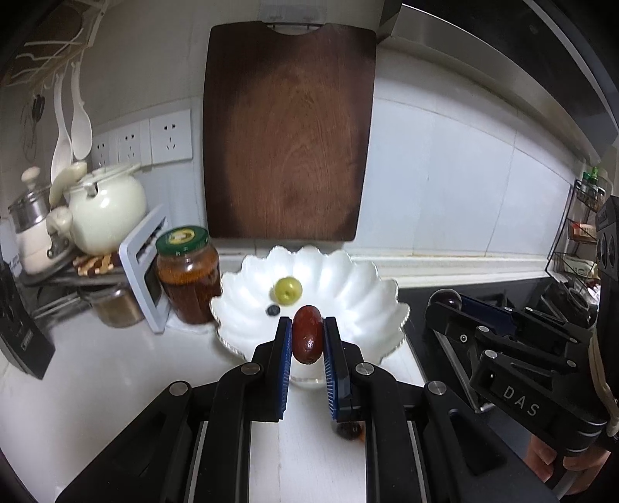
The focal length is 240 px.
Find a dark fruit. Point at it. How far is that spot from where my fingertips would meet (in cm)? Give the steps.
Where the fingertips would meet: pixel (305, 325), depth ≈ 13.1 cm
Dark fruit: pixel (308, 320), depth ≈ 12.1 cm
Forward = object depth − fingertip depth = 12.1 − 13.1 = -1.0 cm
Right of the fingertips ≈ 0.1 cm
Down from the fingertips ≈ -0.5 cm
Straight-line distance = √(forward² + right² + down²) = √((-1.0)² + 0.1² + (-0.5)²) = 1.1 cm
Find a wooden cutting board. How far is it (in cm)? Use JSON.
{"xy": [286, 117], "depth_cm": 31.2}
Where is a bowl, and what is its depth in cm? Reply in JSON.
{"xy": [344, 289], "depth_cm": 43.1}
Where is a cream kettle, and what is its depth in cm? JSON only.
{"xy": [106, 206], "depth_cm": 24.8}
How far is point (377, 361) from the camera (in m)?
0.256
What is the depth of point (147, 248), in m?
0.311
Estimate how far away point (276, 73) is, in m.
0.271
